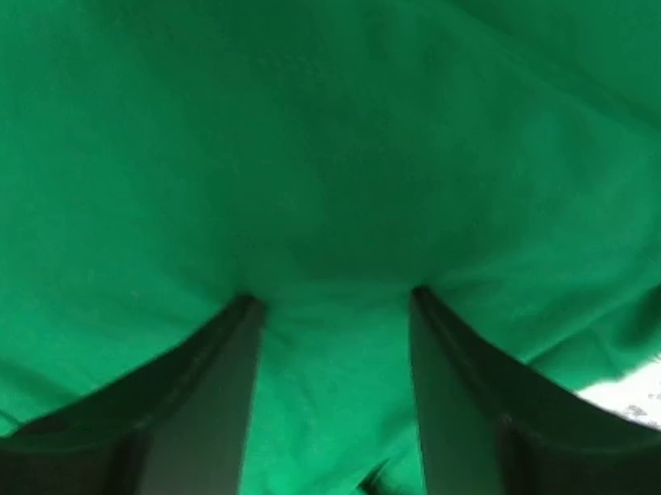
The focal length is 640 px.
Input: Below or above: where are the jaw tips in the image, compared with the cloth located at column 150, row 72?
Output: The jaw tips appear below the cloth located at column 150, row 72 in the image.
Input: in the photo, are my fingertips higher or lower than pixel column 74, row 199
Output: The fingertips are lower in the photo.
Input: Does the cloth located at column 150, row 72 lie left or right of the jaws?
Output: To center on the cloth, the arm must translate left.
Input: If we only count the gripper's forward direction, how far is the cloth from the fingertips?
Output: Only counting the approach direction, the cloth is forward of the fingertip plane by 0.6 cm.
